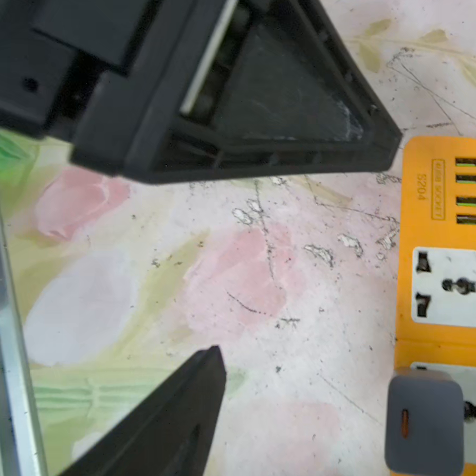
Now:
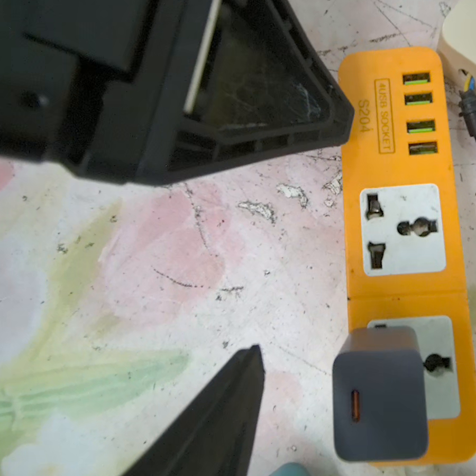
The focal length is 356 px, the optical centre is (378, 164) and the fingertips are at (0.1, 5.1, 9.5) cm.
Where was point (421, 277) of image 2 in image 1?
[460, 330]
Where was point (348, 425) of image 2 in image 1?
[398, 439]
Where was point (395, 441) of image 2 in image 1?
[436, 461]
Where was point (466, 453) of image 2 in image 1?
out of view
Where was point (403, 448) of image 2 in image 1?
[442, 468]
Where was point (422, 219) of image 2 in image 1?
[463, 279]
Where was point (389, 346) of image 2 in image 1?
[435, 378]
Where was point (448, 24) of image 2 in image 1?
out of view
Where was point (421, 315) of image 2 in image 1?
[457, 364]
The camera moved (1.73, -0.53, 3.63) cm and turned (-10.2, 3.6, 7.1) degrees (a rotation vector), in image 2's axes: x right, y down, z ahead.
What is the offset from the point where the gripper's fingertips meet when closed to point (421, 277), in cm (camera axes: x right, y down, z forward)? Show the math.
In image 1: (460, 330)
Lens distortion: small, but non-square pixels can throw off triangulation
Depth ≈ 14.5 cm
Right of the camera ≈ 1.8 cm
Down from the camera ≈ 4.3 cm
Offset = (right, down, depth) - fingertips = (1.8, 4.3, 14.5) - (0.1, 5.1, 9.5) = (1.7, -0.8, 5.0) cm
If I closed now, would that point be between the fingertips? no
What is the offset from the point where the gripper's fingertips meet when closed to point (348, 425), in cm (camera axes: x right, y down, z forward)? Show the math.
In image 1: (398, 439)
Lens distortion: small
Corrected for the turn = (398, 439) rotated by (10.2, -3.6, -7.1) degrees = (401, 346)
Shift in y = 346 - 425 = -79 px
Pixels from centre = 346 - 164 = 182 px
Depth = (focal length * move down - pixels from centre * move ahead) / shift = (356 * (-0.53) - 182 * 3.63) / (-79) = (-188.68 - 660.66) / (-79) = -849.34 / (-79) = 10.8 cm
Right of the camera ≈ -0.9 cm
Down from the camera ≈ 7.4 cm
Offset = (right, down, depth) - fingertips = (-0.9, 7.4, 10.8) - (0.1, 5.1, 9.5) = (-1.0, 2.3, 1.3) cm
If I closed now, would that point be between the fingertips? no
